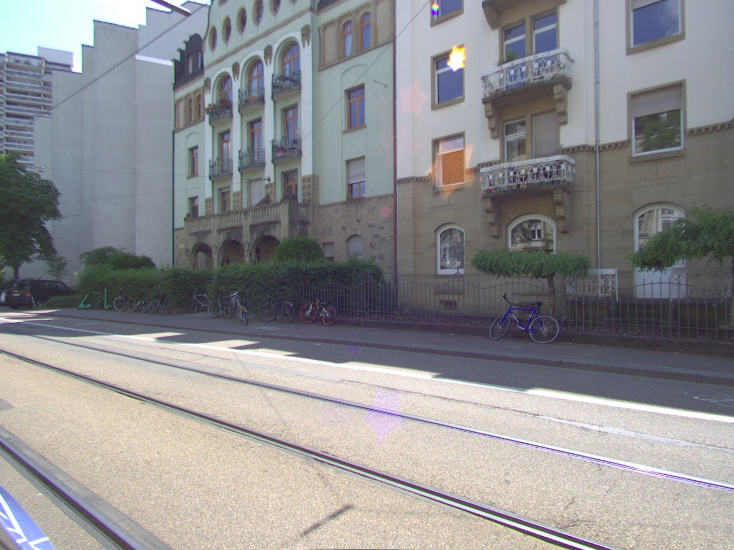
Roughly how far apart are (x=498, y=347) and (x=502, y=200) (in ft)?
27.8

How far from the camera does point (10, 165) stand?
3905 cm

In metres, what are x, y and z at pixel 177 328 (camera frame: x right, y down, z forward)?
(-6.59, 1.81, 15.91)

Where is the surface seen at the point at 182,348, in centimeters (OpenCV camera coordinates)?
(-427, 166, 1061)

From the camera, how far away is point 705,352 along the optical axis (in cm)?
860

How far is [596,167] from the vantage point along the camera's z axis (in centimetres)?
1547

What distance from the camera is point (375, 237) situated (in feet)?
69.9

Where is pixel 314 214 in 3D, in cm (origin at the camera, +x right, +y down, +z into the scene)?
(-272, -303, 2339)

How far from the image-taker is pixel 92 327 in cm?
1669

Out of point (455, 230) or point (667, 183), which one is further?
point (455, 230)

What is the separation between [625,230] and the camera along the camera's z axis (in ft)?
48.9

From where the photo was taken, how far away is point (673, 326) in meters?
10.9

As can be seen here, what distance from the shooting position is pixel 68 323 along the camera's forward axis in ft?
61.2

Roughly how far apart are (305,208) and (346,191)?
2.29 m

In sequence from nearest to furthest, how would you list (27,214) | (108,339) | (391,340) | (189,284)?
(391,340) → (108,339) → (189,284) → (27,214)

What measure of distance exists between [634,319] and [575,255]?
7.20 ft

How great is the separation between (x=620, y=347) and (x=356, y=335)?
20.2ft

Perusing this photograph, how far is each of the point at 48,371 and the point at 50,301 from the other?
1068 inches

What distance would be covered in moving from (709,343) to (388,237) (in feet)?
45.0

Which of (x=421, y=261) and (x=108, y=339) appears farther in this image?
(x=421, y=261)

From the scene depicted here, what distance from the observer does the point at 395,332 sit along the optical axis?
1282 cm

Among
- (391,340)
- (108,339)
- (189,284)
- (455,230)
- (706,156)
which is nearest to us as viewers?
(391,340)

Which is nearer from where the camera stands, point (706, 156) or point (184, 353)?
point (184, 353)
